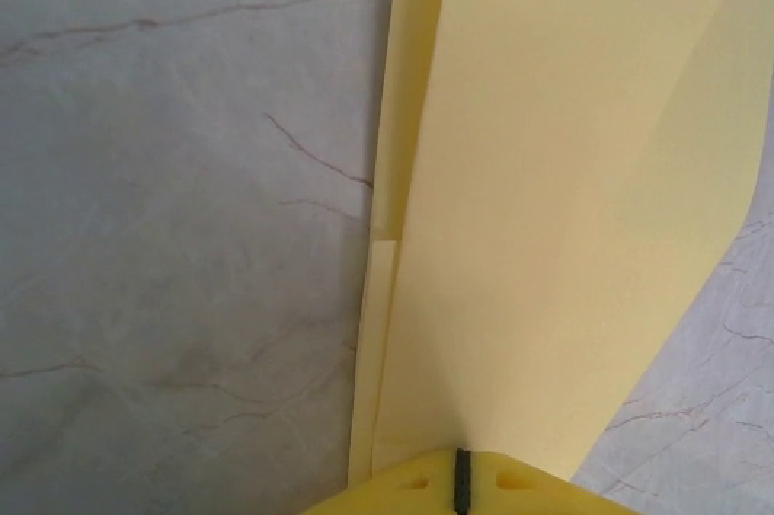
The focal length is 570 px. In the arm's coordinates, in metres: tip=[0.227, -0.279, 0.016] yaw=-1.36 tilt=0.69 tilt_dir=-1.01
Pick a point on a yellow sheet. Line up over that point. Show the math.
Yellow sheet: at (589, 136)
Going straight down, the gripper lands at: (453, 479)
Error right in the picture ≈ 0.026 m
Error up in the picture ≈ 0.055 m
Picture right, in the arm's axes = (cos(yaw), sin(yaw)) = (cos(-1.36), sin(-1.36)) = (0.209, -0.978)
Picture up, in the arm's axes = (-sin(yaw), cos(yaw)) = (0.978, 0.209)
Move = error right * picture right + error up * picture up = 0.026 * (0.209, -0.978) + 0.055 * (0.978, 0.209) = (0.059, -0.014) m
New position = tip + move = (0.227, -0.279) + (0.059, -0.014) = (0.286, -0.293) m
Length of the move = sqrt(0.059^2 + (-0.014)^2) = 0.061 m
Lined up before the move (within 0.02 m)? 0.061 >= 0.02, so no
